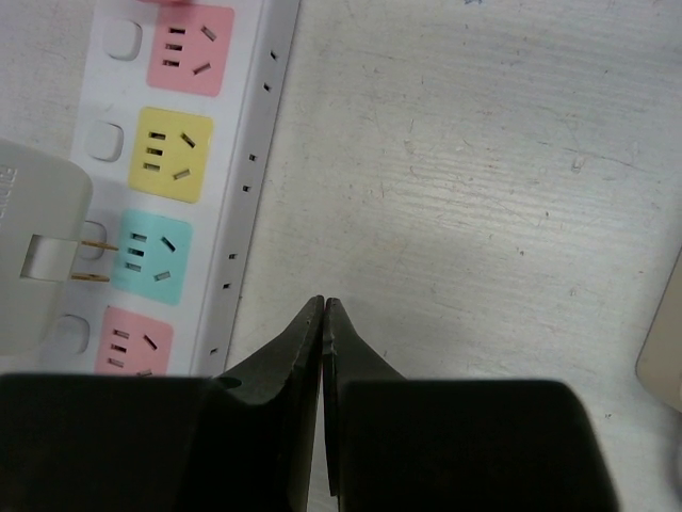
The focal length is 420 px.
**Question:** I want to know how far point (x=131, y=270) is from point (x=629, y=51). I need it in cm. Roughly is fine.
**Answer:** About 21 cm apart.

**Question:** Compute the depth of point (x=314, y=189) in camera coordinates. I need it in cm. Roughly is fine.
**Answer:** That's 18 cm.

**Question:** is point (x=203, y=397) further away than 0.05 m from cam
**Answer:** No.

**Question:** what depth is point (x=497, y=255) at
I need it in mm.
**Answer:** Estimated at 167 mm.

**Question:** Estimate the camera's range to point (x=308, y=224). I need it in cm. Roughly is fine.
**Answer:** Roughly 18 cm.

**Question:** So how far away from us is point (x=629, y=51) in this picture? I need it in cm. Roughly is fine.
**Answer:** The camera is 15 cm from point (x=629, y=51).

